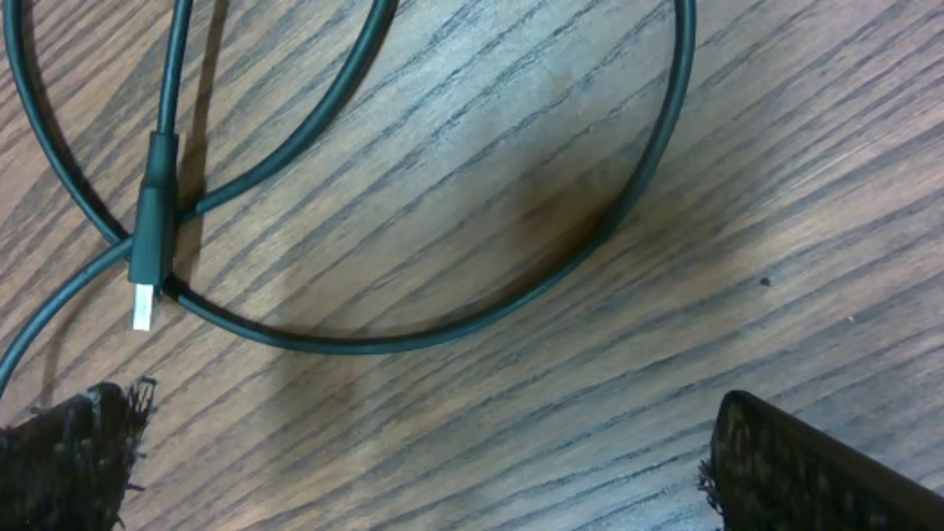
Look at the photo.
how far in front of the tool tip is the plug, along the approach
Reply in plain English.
Along the tool axis, the plug sits beyond the tool tip by 58 mm.
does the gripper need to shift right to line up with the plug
no
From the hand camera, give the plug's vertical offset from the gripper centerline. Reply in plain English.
The up/down offset of the plug from the tool axis, in the gripper's own frame, is 5 mm up.
